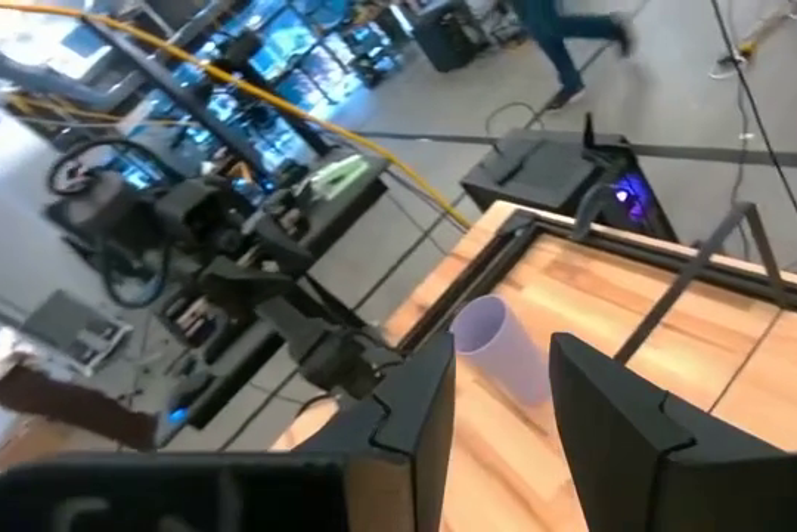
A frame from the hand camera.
How far does the cup sit from the gripper fingertips?
(1) 0.24 m
(2) 0.44 m
(3) 1.44 m
(4) 0.80 m
2

